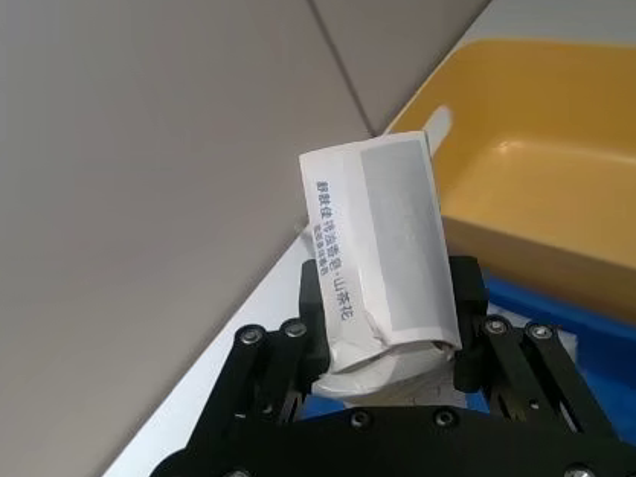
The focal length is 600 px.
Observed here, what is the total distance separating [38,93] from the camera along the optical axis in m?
0.387

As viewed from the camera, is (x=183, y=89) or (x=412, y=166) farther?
(x=183, y=89)

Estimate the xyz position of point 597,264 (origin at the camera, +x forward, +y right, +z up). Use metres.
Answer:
(0.355, 0.171, -0.016)

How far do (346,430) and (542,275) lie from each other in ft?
1.069

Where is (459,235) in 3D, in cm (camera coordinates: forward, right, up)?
(42.3, 10.2, 0.2)

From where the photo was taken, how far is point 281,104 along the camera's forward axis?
0.577 m

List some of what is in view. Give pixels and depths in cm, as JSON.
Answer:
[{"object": "marbled box", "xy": [375, 232], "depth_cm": 15.5}]

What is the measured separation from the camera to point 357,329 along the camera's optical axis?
152 millimetres

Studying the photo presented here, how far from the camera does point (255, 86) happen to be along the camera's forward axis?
545mm

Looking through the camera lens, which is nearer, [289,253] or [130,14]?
[130,14]

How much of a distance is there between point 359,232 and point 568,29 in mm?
694

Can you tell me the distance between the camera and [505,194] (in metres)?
0.570

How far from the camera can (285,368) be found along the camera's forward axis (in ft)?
0.475

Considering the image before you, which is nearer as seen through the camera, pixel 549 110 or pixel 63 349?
pixel 63 349

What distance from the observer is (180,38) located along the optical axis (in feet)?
1.541

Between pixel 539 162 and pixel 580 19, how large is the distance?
0.278m

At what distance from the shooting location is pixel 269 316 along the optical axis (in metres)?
0.570

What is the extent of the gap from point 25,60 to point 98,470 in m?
0.333
